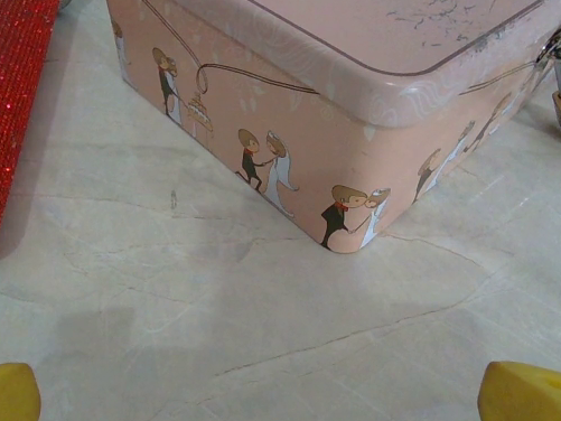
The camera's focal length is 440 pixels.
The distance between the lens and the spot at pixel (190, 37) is 6.9 in.
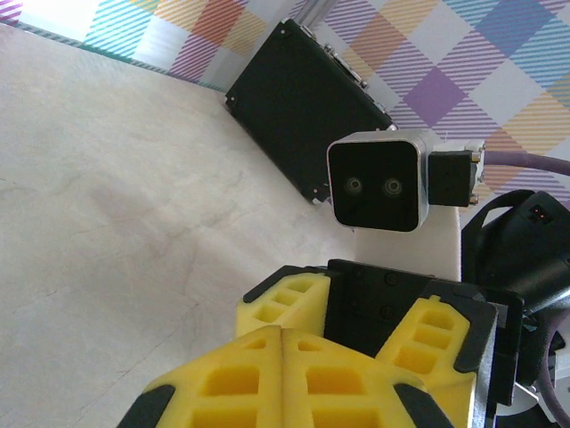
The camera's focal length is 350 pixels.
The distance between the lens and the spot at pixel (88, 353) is 9.7 in.
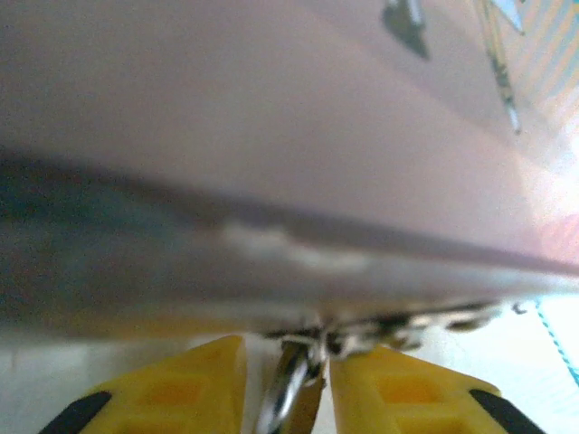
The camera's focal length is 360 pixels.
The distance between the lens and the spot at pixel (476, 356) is 7.8 in.
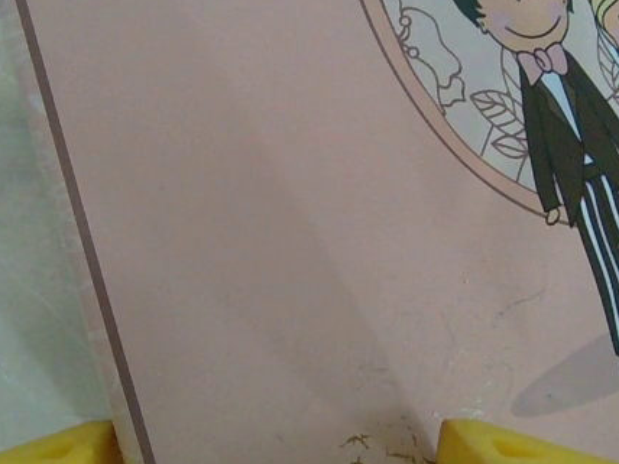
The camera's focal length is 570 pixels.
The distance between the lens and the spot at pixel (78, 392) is 6.2 in.
